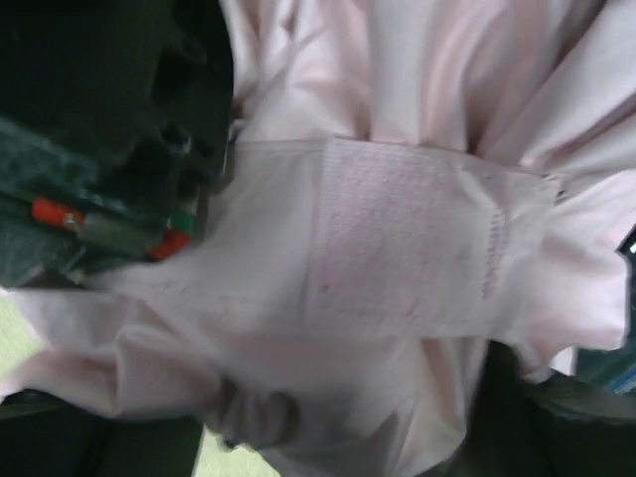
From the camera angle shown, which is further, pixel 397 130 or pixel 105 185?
pixel 397 130

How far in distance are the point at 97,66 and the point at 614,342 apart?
0.351 feet

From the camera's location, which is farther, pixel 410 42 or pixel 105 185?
pixel 410 42

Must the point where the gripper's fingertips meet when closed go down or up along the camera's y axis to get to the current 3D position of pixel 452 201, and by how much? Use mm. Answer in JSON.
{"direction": "up", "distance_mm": 32}

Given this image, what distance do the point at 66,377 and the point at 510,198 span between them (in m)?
0.09

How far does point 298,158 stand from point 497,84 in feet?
0.14

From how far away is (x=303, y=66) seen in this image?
0.08 m

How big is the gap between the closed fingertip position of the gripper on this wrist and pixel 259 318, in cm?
7.1

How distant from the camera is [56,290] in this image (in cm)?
7.8

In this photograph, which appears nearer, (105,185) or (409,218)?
(105,185)

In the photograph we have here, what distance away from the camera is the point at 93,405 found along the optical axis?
75mm

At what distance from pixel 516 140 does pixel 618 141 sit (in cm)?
1.9

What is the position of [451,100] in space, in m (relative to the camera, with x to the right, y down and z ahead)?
(0.025, -0.026, 0.079)

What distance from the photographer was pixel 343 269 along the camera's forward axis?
0.08 meters

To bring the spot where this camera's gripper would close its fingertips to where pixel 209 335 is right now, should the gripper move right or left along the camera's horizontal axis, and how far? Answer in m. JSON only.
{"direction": "left", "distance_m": 0.023}

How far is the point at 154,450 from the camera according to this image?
9.7cm

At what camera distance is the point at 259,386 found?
8.2 cm

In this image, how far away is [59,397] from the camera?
0.07 m

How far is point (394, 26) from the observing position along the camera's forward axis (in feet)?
0.25

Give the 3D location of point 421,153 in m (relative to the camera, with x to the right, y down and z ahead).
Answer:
(0.019, -0.015, 0.077)

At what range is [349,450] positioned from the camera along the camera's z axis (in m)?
0.08

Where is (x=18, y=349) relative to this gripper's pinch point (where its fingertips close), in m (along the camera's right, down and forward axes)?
(-0.104, 0.012, 0.002)

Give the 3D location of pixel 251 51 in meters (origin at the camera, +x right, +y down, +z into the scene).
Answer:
(-0.012, -0.034, 0.079)

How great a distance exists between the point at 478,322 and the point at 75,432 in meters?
0.07

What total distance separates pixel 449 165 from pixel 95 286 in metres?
0.07
